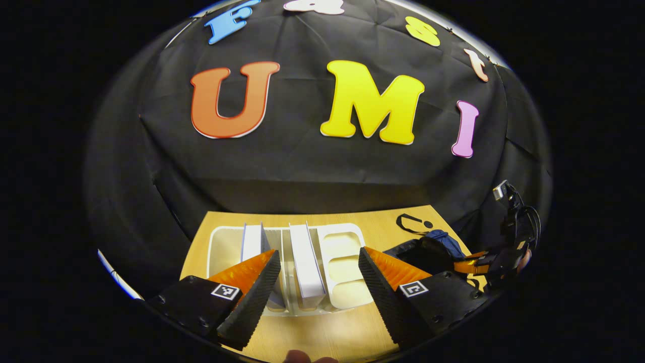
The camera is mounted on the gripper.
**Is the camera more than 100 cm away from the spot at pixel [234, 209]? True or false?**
false

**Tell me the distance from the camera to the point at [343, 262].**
approximately 27.6 cm

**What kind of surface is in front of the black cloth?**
A light wooden tabletop

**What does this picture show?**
A fisheye view of a gripper with black and orange fingers over a white divided tray on a wooden table, with colourful letters on a black cloth behind it.

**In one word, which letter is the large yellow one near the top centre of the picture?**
M

